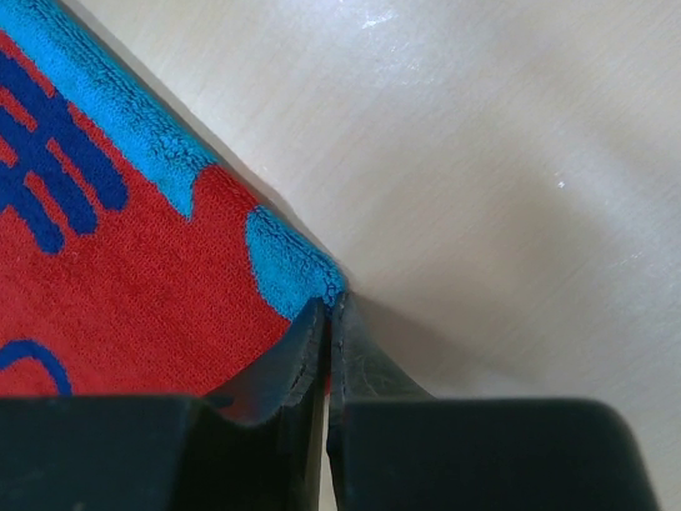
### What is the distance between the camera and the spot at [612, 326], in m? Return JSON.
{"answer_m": 0.128}

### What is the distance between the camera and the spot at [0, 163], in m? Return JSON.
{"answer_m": 0.168}

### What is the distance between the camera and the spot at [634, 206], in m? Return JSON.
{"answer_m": 0.120}

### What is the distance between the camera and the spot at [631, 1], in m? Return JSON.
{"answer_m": 0.111}

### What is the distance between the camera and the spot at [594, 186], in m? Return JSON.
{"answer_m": 0.122}

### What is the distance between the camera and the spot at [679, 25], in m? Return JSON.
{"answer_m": 0.109}

